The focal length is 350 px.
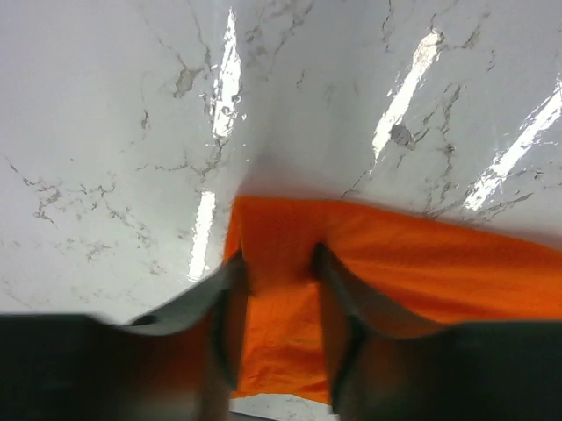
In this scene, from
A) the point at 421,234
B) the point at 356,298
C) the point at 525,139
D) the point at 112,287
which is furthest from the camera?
the point at 112,287

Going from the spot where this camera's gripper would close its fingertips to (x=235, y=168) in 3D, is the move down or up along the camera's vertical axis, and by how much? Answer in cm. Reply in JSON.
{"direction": "up", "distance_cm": 3.4}

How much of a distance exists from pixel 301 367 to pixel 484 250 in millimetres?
116

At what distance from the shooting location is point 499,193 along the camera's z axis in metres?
0.124

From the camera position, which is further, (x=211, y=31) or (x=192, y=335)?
(x=211, y=31)

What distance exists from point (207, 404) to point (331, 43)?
97 millimetres

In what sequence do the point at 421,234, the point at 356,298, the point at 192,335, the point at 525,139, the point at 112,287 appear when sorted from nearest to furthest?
the point at 192,335 < the point at 356,298 < the point at 525,139 < the point at 421,234 < the point at 112,287

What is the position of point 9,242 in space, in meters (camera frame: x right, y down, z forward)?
(-0.136, 0.015, 0.167)

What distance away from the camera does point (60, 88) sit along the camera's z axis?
0.366 feet

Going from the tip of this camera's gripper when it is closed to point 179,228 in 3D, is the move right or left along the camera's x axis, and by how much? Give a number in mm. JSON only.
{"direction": "left", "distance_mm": 45}

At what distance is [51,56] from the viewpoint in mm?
105

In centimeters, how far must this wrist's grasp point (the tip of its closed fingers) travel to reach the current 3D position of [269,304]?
2.8

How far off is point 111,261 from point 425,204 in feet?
0.484

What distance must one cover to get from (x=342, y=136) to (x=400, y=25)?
0.118 ft

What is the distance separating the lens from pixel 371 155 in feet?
0.389

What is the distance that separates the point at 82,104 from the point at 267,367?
15.9cm

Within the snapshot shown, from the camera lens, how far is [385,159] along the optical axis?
0.390 feet

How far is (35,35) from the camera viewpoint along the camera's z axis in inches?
3.99

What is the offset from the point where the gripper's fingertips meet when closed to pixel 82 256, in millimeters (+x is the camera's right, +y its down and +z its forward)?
(-99, 4, 19)

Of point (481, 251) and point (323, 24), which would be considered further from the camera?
point (481, 251)

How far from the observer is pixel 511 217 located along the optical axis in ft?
0.429

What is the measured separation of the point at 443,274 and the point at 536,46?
88 mm

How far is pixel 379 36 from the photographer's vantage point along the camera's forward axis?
0.094 m

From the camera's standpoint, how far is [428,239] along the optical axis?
136mm

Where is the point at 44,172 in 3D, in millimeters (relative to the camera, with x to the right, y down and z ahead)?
(-96, -16, 136)

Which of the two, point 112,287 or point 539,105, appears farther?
point 112,287

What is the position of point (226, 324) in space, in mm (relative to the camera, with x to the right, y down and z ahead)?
(-16, 30, 91)
